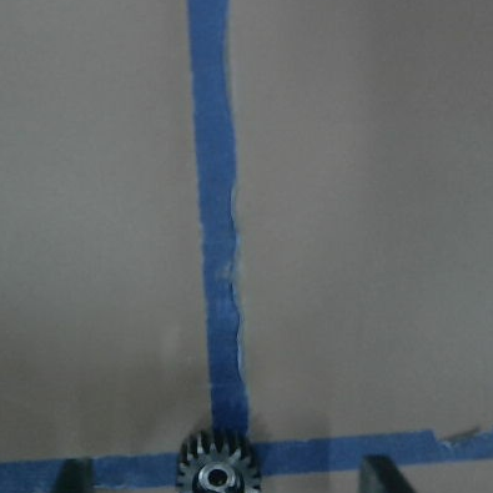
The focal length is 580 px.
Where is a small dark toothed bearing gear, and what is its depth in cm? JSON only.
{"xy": [219, 479], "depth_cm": 15.2}
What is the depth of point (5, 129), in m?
0.14
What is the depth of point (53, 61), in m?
0.14
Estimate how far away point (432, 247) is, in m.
0.15
